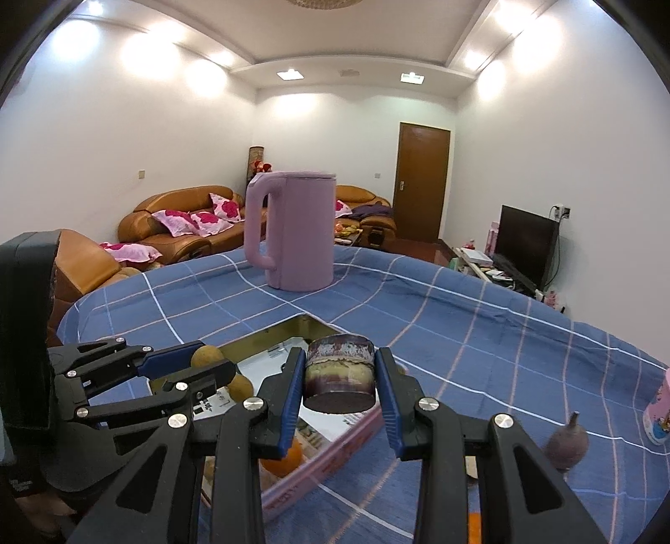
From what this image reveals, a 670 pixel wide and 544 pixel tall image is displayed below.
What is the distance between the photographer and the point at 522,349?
310mm

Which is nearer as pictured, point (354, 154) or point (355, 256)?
point (355, 256)

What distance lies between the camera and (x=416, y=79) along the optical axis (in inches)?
113.85

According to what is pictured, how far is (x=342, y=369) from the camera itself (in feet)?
0.334

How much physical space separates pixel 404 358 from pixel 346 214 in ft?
10.958

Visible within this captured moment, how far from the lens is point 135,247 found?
3.879 ft

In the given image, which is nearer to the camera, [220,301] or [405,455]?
[405,455]

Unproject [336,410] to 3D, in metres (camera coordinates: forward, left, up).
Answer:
(0.107, 0.001, -0.055)

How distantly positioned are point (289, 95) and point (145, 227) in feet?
11.590

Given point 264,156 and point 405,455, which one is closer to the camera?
point 405,455

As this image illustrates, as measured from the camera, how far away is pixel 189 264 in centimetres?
46.1

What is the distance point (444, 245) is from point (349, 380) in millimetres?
4465

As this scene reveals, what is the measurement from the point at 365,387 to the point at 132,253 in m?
1.610

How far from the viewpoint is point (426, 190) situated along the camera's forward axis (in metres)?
4.006

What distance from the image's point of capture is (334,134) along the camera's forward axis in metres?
3.823

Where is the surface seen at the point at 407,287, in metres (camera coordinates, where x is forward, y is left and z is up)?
(0.448, -0.123, 0.001)

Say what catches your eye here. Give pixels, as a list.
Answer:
- pink cup [658, 411]
- purple pointed fruit [567, 448]

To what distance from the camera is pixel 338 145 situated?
3.891m
